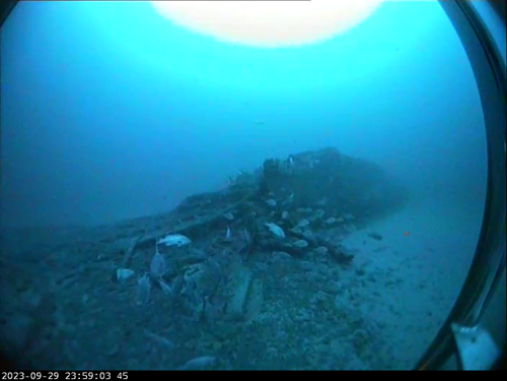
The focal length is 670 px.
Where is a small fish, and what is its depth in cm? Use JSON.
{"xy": [198, 363], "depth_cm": 393.8}
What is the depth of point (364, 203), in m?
5.348
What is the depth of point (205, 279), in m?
4.606
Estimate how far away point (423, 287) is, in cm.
445.9
